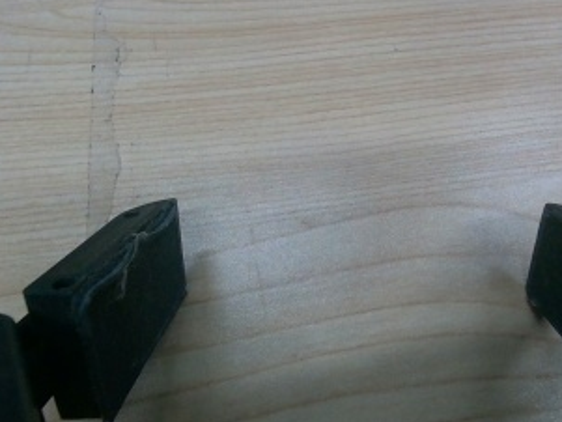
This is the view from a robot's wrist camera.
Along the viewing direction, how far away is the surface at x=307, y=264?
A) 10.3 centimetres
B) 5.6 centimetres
A) 10.3 centimetres
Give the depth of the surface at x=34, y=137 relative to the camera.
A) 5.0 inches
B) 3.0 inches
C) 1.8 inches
A) 5.0 inches
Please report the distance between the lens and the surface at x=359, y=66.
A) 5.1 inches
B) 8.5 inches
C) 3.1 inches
A) 5.1 inches
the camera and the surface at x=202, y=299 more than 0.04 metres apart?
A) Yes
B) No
A) Yes
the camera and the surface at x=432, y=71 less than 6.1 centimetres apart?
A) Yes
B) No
B) No
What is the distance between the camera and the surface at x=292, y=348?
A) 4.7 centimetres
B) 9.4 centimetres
B) 9.4 centimetres
